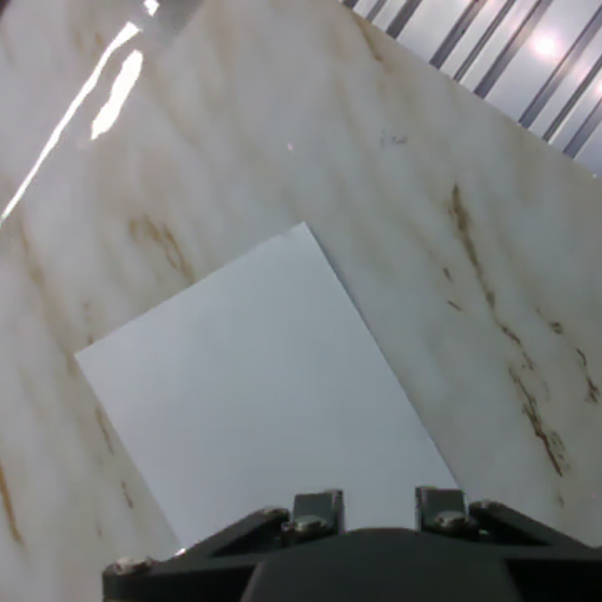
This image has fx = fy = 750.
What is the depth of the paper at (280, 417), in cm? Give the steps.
Physical size ≈ 20.7 cm
Edges: (153, 491), (383, 359)
Apparent size = √((383 − 153)² + (491 − 359)²) = 265 px
Distance from the camera = focal length × physical size ÷ apparent size = 750 × 20.7 ÷ 265 = 58.6 cm
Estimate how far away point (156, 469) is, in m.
0.585
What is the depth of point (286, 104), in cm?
56.8
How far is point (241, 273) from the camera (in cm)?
57.5
